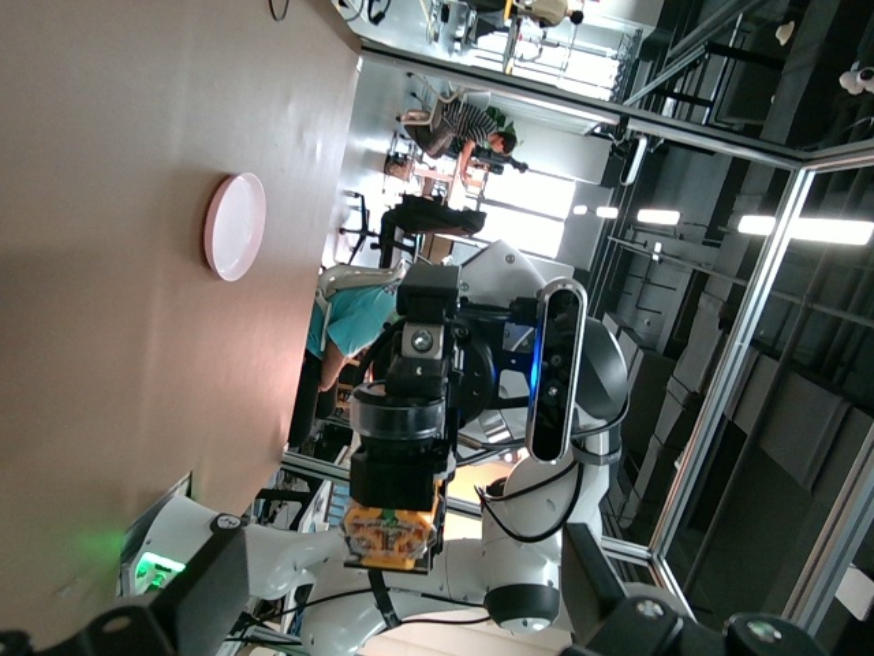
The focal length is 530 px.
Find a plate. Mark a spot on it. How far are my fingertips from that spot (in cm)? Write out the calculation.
Where the fingertips would meet: at (408, 534), depth ~ 16.4 cm
Plate: at (238, 205), depth ~ 86.0 cm
Forward = object depth - fingertip depth = 86.0 - 16.4 = 69.6 cm
Right of the fingertips ~ -32.0 cm
Down from the fingertips ~ -27.1 cm
Distance = sqrt(forward**2 + right**2 + down**2) = sqrt(69.6**2 + (-32.0)**2 + (-27.1)**2) = 81.3 cm
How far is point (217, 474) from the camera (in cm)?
109.8
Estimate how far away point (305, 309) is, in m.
1.414
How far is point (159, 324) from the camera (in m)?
0.748
